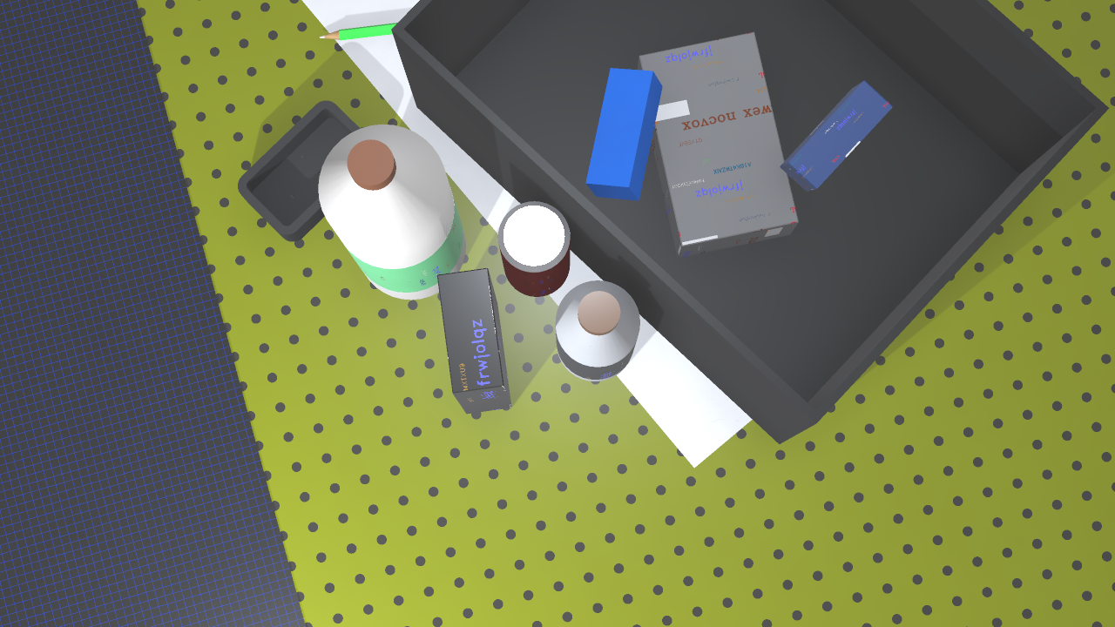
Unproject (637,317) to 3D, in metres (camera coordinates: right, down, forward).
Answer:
(0.058, 0.003, 1.339)

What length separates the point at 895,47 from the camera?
4.816 ft

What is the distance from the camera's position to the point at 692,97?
1433 mm

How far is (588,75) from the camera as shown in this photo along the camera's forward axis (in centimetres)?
149.5

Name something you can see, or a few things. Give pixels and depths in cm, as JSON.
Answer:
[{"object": "bottle", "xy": [393, 209], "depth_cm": 121.1}]

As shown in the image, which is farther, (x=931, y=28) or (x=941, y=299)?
(x=941, y=299)

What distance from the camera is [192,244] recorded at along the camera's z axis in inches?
85.77

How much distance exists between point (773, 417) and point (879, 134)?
0.273m

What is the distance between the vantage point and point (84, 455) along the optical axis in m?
2.145

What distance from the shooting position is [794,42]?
58.97 inches

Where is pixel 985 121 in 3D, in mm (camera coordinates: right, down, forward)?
(337, -151, 1446)

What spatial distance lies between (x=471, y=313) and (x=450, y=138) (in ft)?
0.803

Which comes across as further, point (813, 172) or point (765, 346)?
point (765, 346)

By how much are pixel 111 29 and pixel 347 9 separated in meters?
0.802

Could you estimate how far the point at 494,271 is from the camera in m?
1.477

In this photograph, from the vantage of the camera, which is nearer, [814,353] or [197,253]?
[814,353]

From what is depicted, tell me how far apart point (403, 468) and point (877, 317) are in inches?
15.61

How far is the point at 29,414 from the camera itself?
215.2 cm
